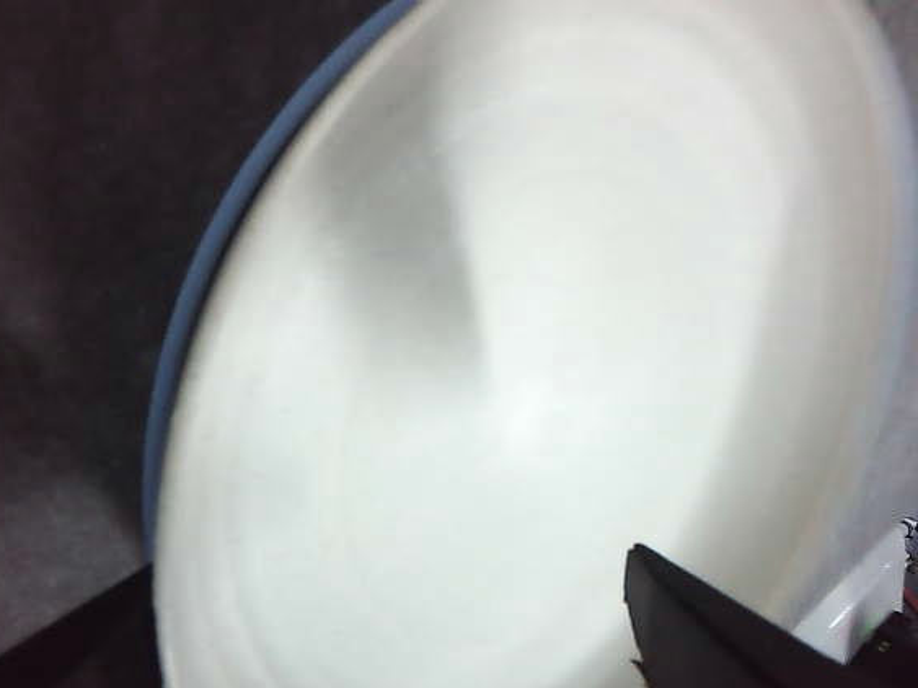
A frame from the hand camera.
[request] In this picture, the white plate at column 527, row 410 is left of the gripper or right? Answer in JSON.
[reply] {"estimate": "right"}
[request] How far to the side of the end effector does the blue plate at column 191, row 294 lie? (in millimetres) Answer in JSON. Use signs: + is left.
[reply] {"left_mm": 40}
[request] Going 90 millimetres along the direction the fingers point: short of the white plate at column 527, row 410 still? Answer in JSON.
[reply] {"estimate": false}
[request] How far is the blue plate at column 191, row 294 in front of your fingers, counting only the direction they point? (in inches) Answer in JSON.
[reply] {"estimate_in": 1.1}
